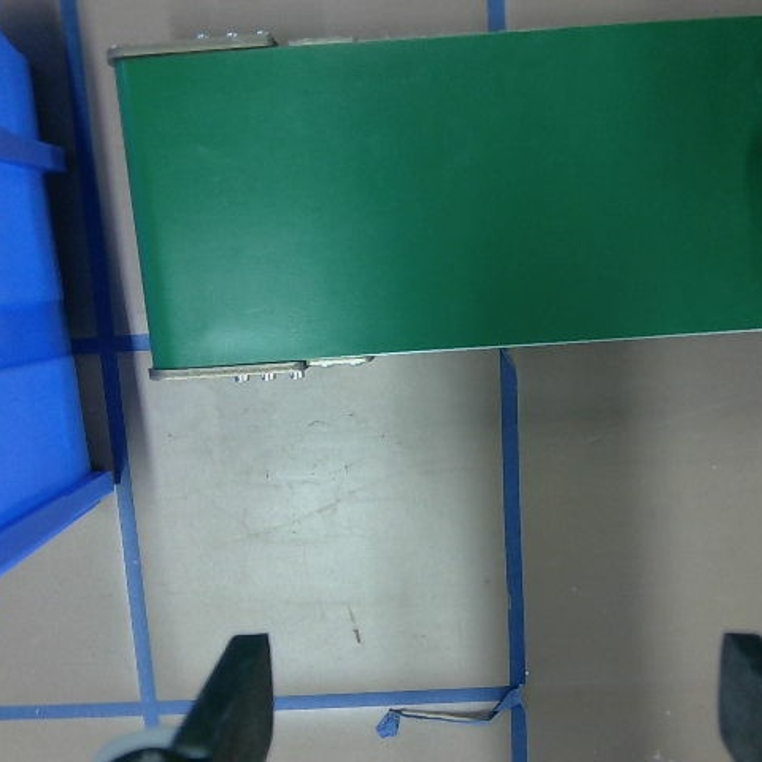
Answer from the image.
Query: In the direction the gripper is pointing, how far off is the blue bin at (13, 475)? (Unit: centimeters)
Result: ~20.5 cm
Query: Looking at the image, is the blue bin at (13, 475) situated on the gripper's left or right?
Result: left
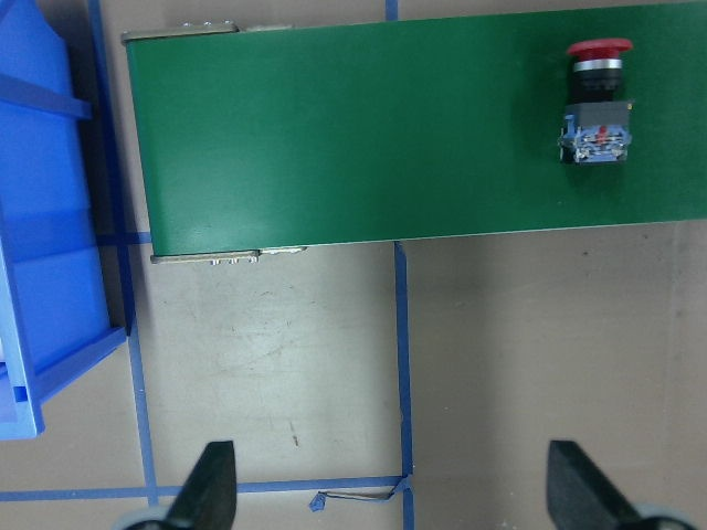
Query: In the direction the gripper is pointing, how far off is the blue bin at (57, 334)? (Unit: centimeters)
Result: ~20.7 cm
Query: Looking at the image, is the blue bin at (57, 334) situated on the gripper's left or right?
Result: left
